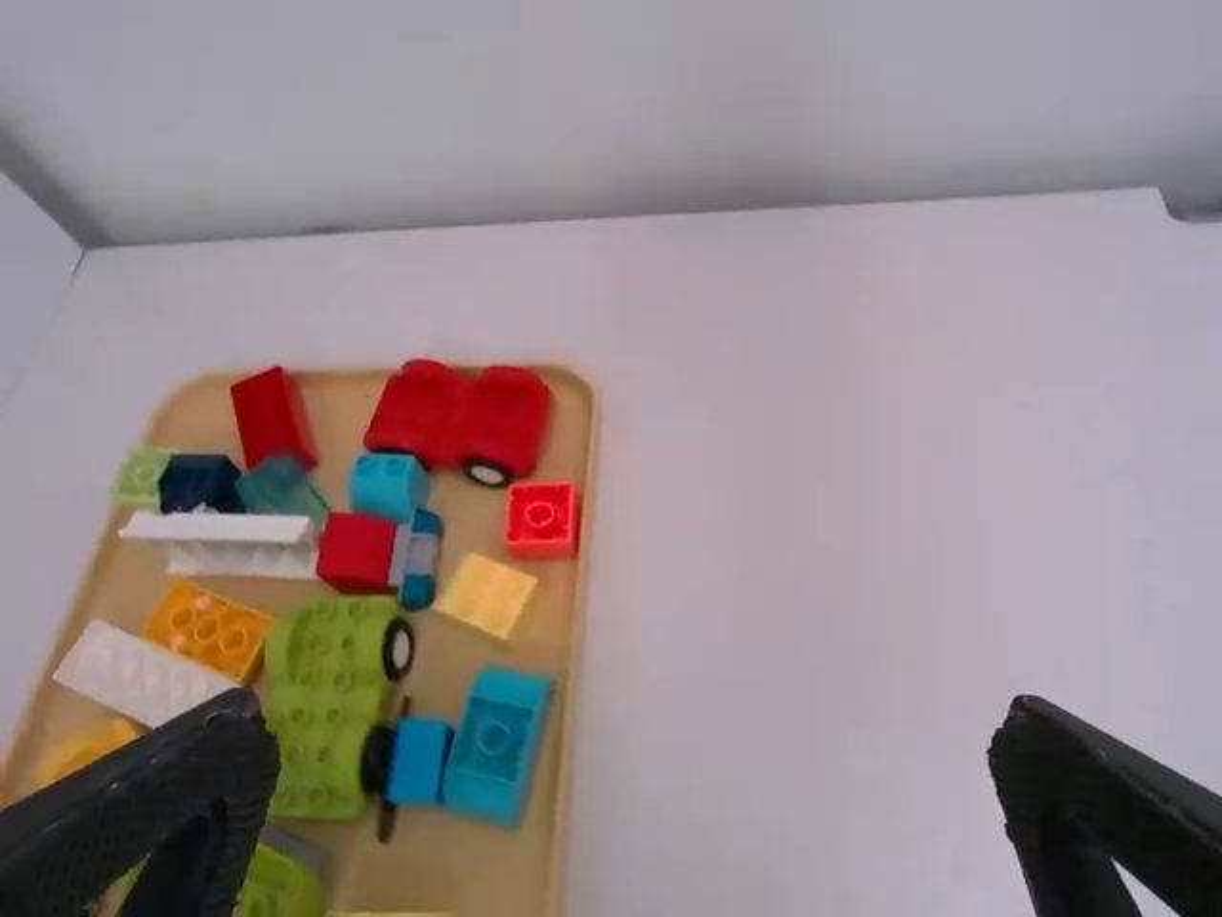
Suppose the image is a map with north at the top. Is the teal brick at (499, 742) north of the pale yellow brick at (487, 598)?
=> no
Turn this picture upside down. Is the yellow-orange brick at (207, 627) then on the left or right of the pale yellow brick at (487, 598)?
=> right
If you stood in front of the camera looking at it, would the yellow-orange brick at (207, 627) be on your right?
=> yes
